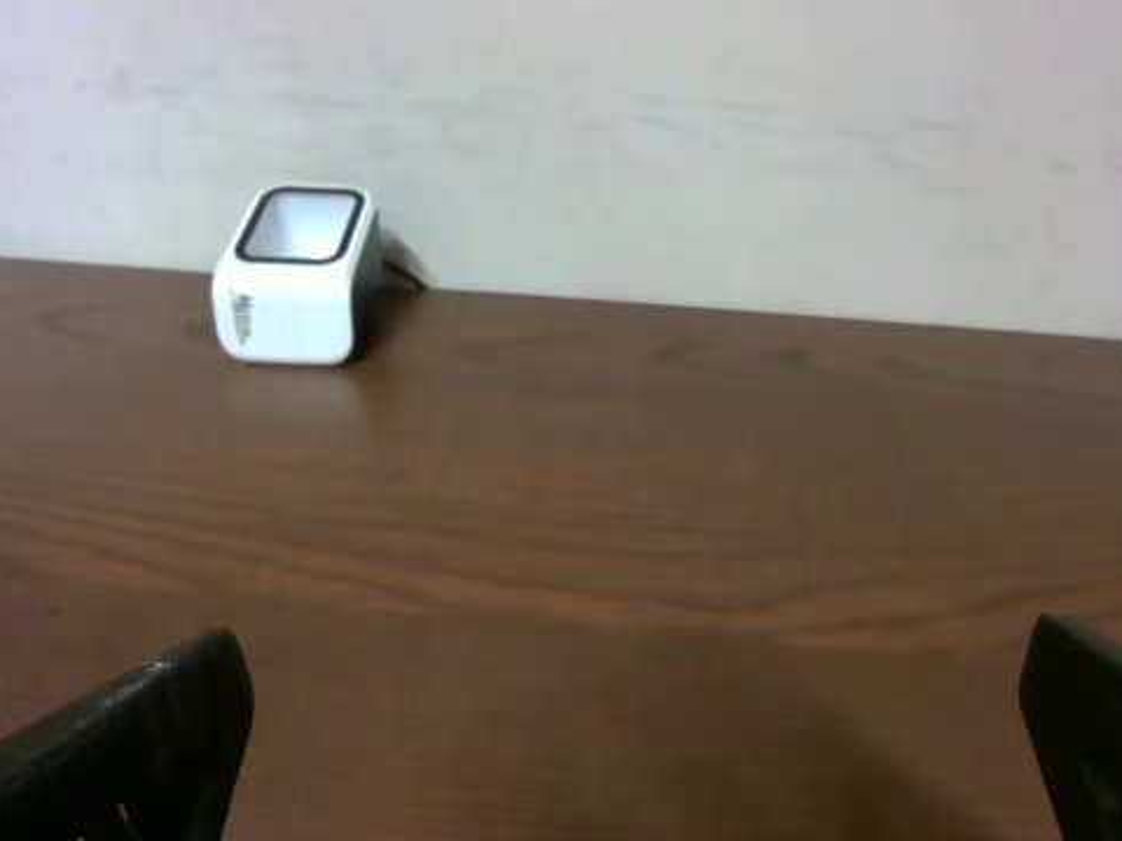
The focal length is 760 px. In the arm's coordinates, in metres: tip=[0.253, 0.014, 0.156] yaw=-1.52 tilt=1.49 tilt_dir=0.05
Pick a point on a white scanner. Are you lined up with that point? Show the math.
White scanner: at (300, 276)
Going straight down, the gripper lands: below the picture
Offset right in the picture ~ -0.199 m
Offset up in the picture ~ 0.381 m
Picture right, in the arm's axes = (cos(yaw), sin(yaw)) = (cos(-1.52), sin(-1.52)) = (0.051, -0.999)
Picture up, in the arm's axes = (-sin(yaw), cos(yaw)) = (0.999, 0.051)
Move = offset right * picture right + offset up * picture up = -0.199 * (0.051, -0.999) + 0.381 * (0.999, 0.051) = (0.370, 0.218) m
Target = tip + move = (0.253, 0.014) + (0.370, 0.218) = (0.623, 0.232) m
Length of the move = sqrt(0.370**2 + 0.218**2) = 0.429 m
Lined up (within 0.02 m)? 0.429 >= 0.02, so no
